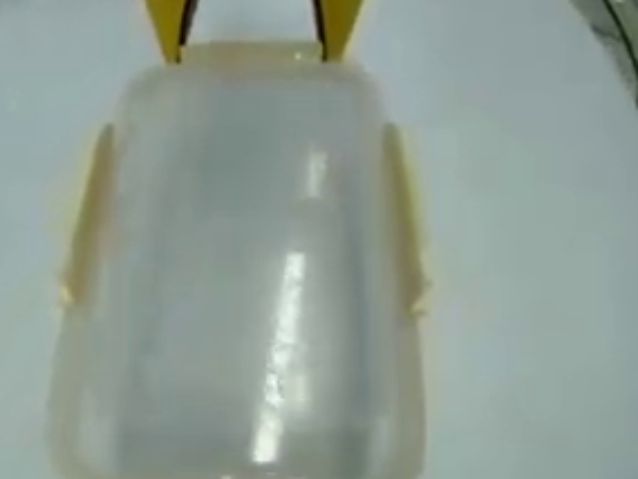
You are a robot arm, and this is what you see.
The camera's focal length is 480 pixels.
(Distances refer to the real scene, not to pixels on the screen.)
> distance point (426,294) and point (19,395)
approximately 22.1 cm
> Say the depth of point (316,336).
approximately 20.5 cm
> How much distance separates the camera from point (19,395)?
approximately 20.1 cm
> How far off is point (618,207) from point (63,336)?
approximately 36.1 cm
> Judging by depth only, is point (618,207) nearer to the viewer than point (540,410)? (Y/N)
N
